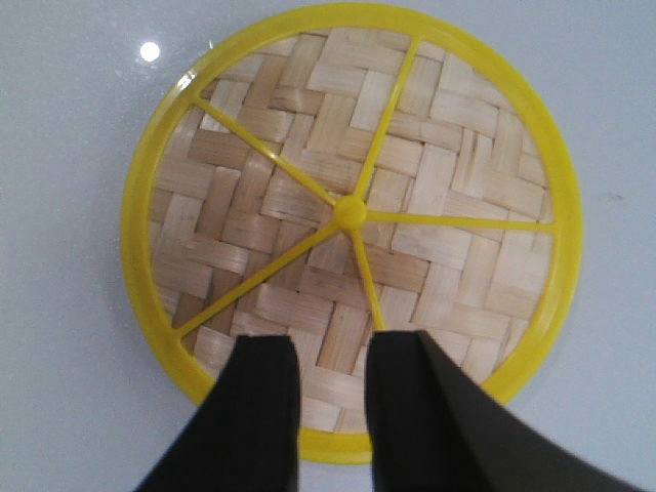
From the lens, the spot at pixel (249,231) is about 9 in away.
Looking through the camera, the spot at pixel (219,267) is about 9 in away.
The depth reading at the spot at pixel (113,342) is 10 in.
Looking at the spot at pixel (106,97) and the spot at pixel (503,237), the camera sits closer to the spot at pixel (503,237).
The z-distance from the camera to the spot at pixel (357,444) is 9 in.
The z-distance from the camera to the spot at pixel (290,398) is 4 in.
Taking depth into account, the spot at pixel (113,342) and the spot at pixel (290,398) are 8 in apart.
